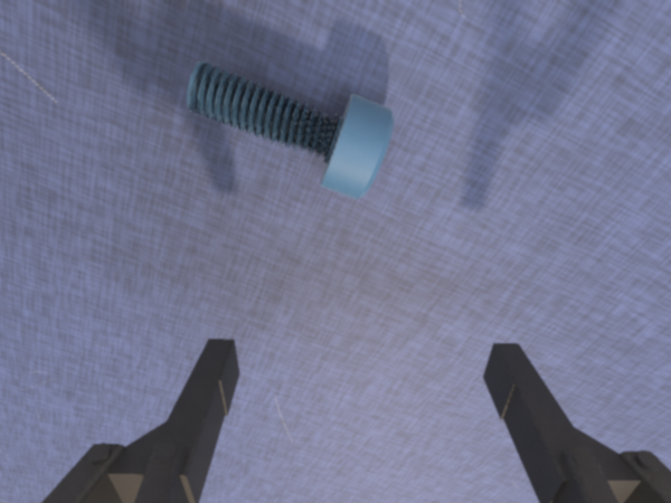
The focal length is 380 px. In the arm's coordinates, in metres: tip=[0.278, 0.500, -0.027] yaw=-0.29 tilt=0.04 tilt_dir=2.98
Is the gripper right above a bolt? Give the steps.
Bolt: pixel (298, 125)
Going straight down, the gripper lands at: (361, 275)
Error right in the image ~ -0.023 m
Error up in the image ~ 0.067 m
Image right, in the arm's axes = (cos(yaw), sin(yaw)) = (cos(-0.29), sin(-0.29)) = (0.958, -0.286)
Image up, in the arm's axes = (-sin(yaw), cos(yaw)) = (0.286, 0.958)
Move = error right * image right + error up * image up = -0.023 * (0.958, -0.286) + 0.067 * (0.286, 0.958) = (-0.003, 0.071) m
New position = tip + move = (0.278, 0.500) + (-0.003, 0.071) = (0.275, 0.571) m
Distance to move = sqrt((-0.003)**2 + 0.071**2) = 0.071 m
Lined up (within 0.02 m)? 0.071 >= 0.02, so no
